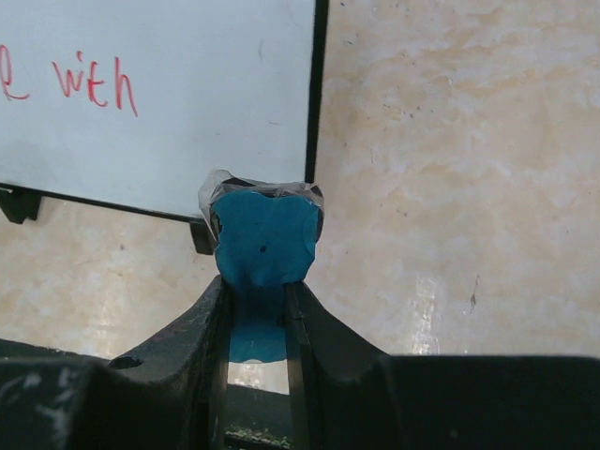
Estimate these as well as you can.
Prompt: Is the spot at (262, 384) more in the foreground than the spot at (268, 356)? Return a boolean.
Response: False

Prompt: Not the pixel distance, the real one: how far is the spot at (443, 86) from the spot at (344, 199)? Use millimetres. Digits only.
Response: 114

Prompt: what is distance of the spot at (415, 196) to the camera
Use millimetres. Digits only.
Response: 303

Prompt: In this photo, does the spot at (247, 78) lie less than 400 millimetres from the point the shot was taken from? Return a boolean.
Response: True

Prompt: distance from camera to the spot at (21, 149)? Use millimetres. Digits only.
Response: 262

